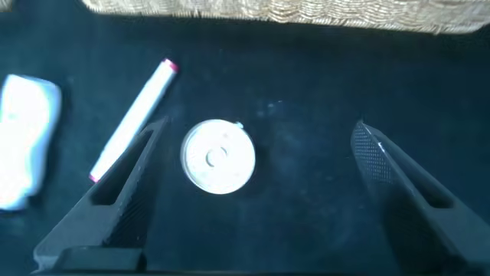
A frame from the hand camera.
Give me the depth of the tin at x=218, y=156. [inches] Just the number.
8.8
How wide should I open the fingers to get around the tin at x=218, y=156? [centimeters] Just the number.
6.8
